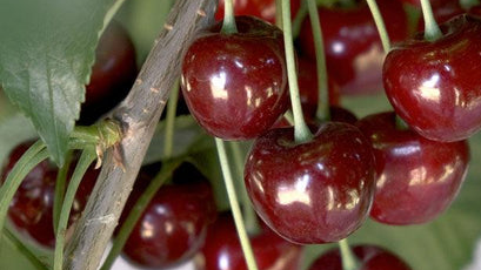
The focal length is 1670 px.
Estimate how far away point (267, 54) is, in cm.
28.9
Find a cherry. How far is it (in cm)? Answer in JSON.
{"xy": [312, 182], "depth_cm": 28.9}
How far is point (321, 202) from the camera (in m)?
0.290
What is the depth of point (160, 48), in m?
0.302
